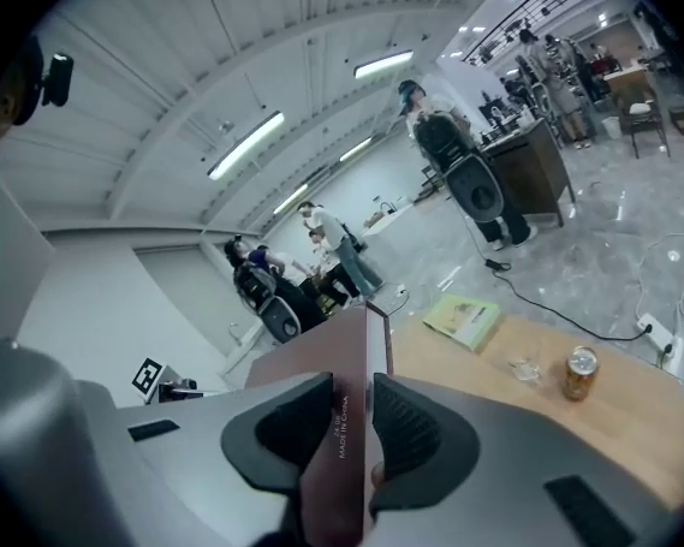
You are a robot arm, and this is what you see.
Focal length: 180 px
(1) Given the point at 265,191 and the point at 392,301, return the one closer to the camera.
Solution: point at 392,301
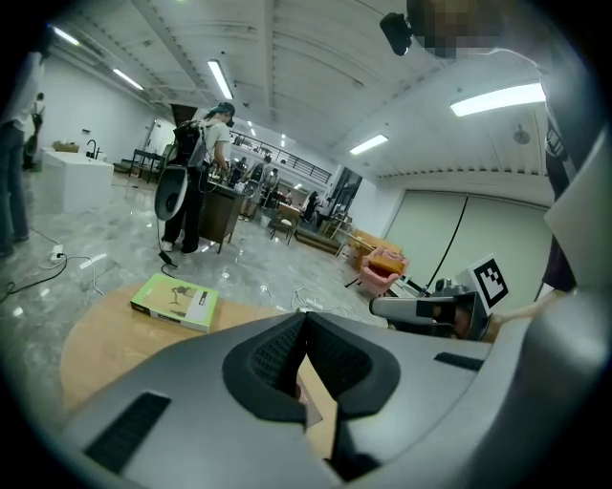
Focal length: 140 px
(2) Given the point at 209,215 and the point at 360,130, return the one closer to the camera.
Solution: point at 209,215
